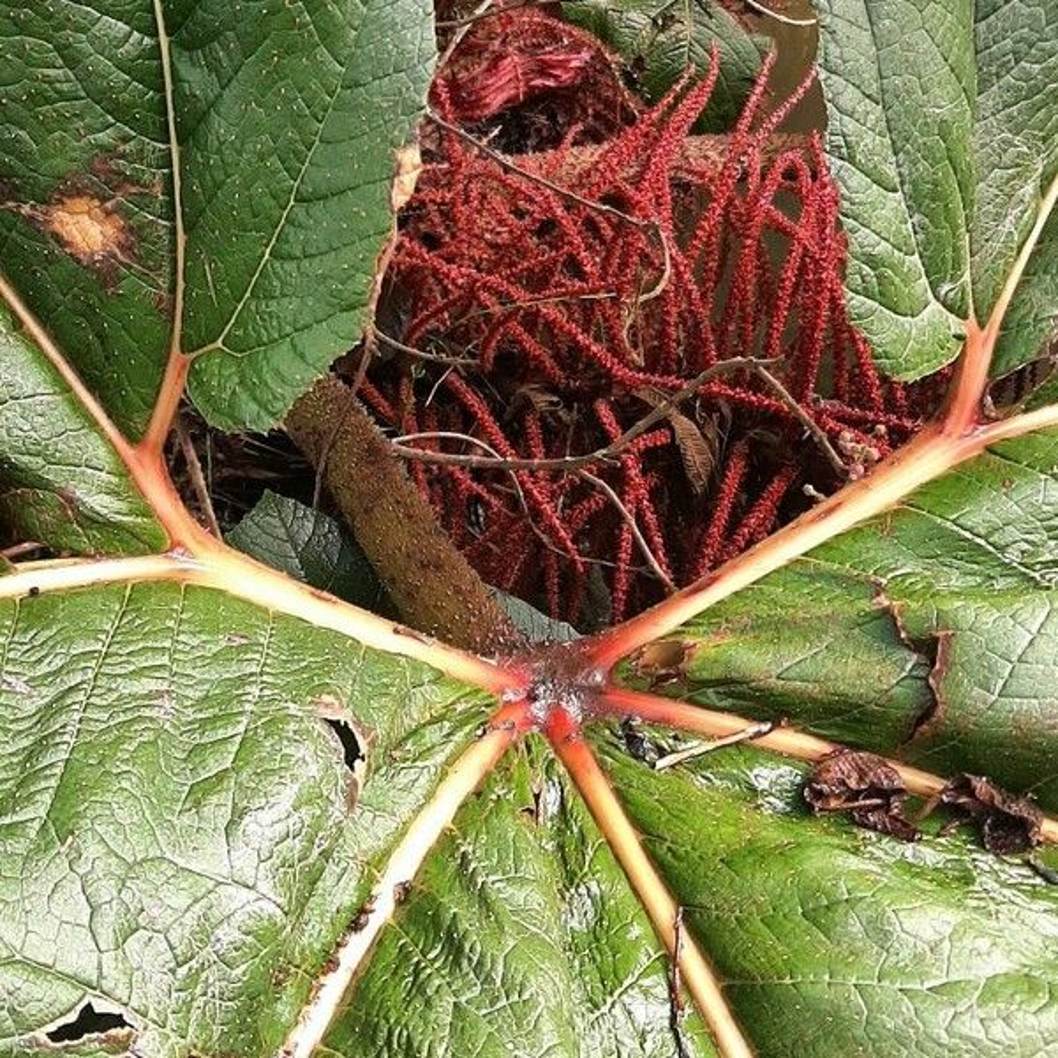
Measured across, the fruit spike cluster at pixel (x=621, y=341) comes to 36 centimetres.
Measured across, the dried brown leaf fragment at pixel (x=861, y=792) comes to 4 centimetres.
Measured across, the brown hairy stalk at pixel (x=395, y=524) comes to 5 centimetres.
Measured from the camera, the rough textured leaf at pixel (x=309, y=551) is 139 centimetres away.
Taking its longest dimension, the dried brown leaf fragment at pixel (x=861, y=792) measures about 7 centimetres.
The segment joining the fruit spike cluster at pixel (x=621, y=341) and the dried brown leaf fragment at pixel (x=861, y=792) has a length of 42 centimetres.
